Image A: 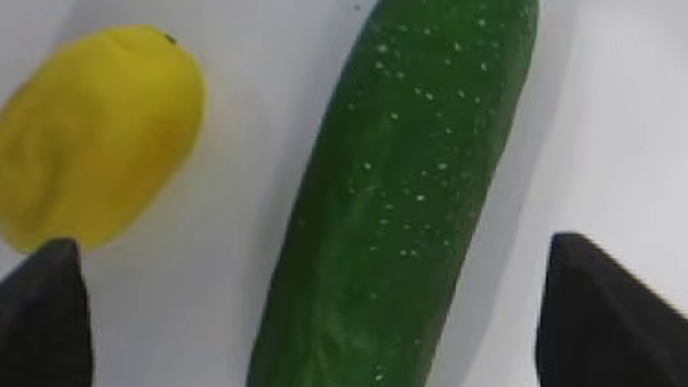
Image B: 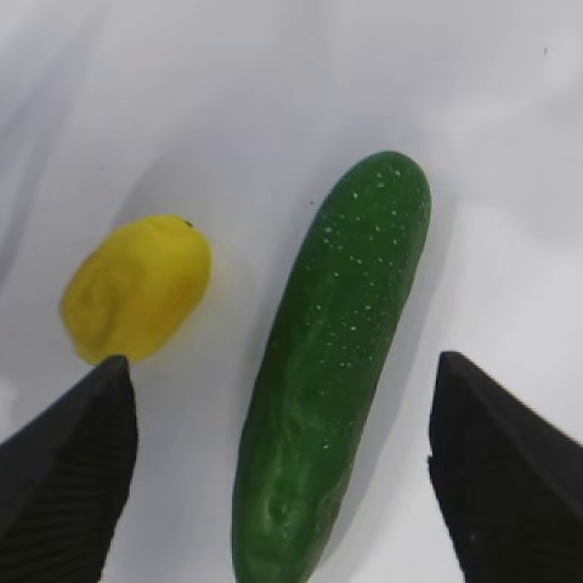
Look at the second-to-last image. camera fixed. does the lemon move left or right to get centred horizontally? right
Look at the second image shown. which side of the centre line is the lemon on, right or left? left
